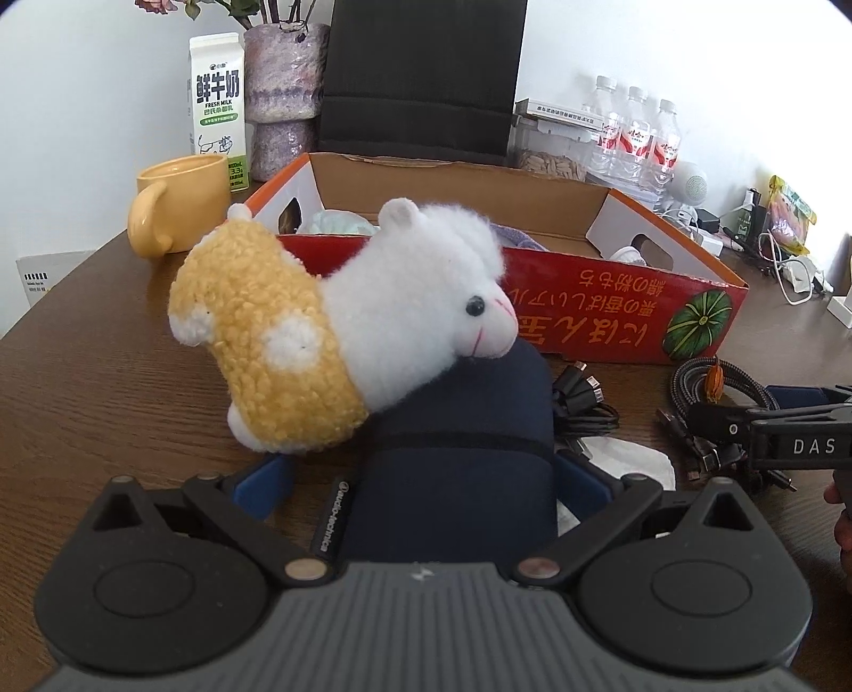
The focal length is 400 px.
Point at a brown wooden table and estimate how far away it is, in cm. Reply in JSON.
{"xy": [96, 394], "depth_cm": 16.8}
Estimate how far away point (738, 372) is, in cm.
21.9
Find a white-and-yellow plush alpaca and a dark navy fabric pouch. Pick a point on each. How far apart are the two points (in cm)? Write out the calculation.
White-and-yellow plush alpaca: pixel (341, 330), depth ≈ 12.7 cm
Dark navy fabric pouch: pixel (458, 453), depth ≈ 12.5 cm
Gap in the image plane ≈ 5.5 cm
Depth gap = 12.7 - 12.5 = 0.2 cm
Straight-line distance = √(gap in the image plane² + depth gap²) = √(5.5² + 0.2²) = 5.5 cm
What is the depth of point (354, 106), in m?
0.450
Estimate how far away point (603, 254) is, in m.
0.381
